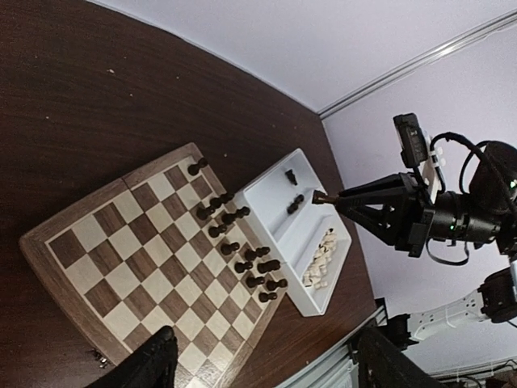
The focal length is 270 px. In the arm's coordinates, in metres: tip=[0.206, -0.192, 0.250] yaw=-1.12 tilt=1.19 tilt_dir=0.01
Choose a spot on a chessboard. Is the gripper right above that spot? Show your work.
Chessboard: pixel (128, 260)
Spot straight below the gripper: (110, 335)
Gap right in the picture ≈ 0.005 m
Gap up in the picture ≈ 0.083 m
Picture right, in the arm's axes = (cos(yaw), sin(yaw)) = (cos(-1.12), sin(-1.12)) = (0.436, -0.900)
Picture up, in the arm's axes = (-sin(yaw), cos(yaw)) = (0.900, 0.436)
Move = gap right · picture right + gap up · picture up = 0.005 · (0.436, -0.900) + 0.083 · (0.900, 0.436) = (0.077, 0.032) m
Target = tip + move = (0.206, -0.192) + (0.077, 0.032) = (0.283, -0.160) m
Length of the move = √(0.077² + 0.032²) = 0.083 m
Lined up (within 0.02 m)? 0.083 ≥ 0.02, so no
